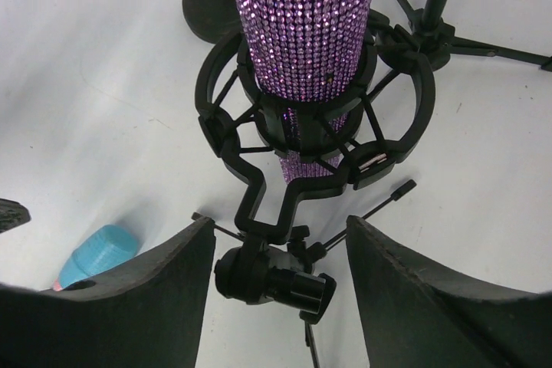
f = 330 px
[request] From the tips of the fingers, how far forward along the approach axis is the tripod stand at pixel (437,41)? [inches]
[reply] 7.2 inches
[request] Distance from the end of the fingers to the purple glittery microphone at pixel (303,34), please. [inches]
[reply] 3.2 inches
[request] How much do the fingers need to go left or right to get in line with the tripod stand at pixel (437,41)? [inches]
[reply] 5.1 inches to the right
